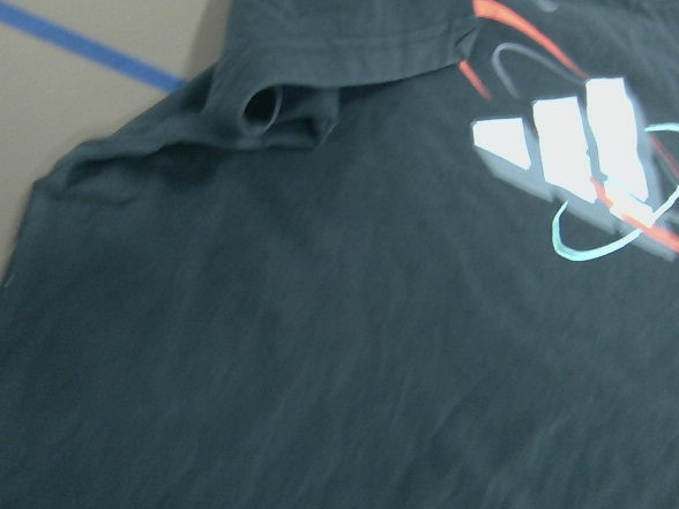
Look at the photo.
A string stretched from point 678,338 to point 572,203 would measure 4.4 in.
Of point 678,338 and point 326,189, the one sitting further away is point 678,338.
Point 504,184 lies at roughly 12.4 in from the camera.
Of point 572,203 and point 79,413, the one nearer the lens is point 79,413.
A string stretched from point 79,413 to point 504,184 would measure 9.8 in.
